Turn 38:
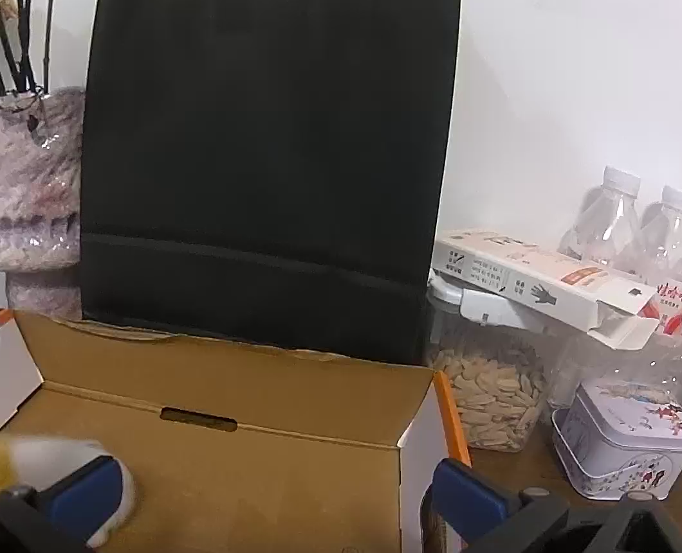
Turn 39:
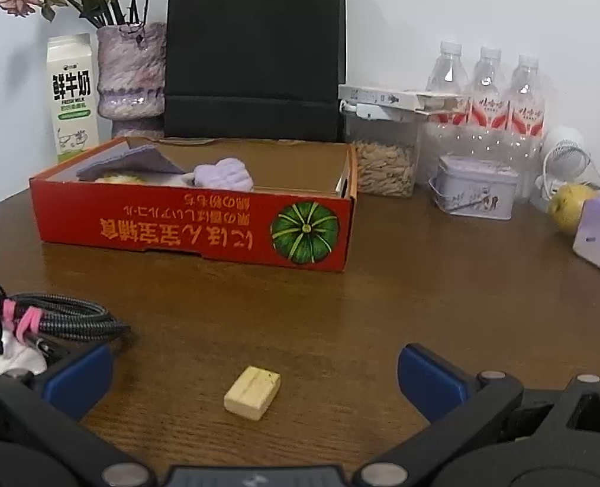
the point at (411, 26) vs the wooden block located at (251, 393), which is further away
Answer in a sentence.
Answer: I'd go with the point at (411, 26).
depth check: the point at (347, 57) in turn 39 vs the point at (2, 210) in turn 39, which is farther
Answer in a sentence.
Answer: The point at (347, 57) in turn 39 is further away.
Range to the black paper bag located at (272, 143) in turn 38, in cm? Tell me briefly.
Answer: 28.5 centimetres.
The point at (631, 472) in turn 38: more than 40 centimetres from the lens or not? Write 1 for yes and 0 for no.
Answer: 0
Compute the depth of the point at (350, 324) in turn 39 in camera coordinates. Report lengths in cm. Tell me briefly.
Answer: Somewhere near 32.4 centimetres.
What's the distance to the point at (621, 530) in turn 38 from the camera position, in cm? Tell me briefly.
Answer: Roughly 6.6 centimetres.
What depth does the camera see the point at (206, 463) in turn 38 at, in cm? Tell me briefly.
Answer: 28.7 centimetres.
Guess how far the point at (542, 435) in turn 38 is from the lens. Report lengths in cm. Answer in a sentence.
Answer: That's 36.4 centimetres.
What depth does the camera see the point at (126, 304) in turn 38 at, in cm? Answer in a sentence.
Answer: The point at (126, 304) in turn 38 sits about 33.1 centimetres away.
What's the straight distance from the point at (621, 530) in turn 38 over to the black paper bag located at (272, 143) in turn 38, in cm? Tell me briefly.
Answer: Somewhere around 26.9 centimetres.
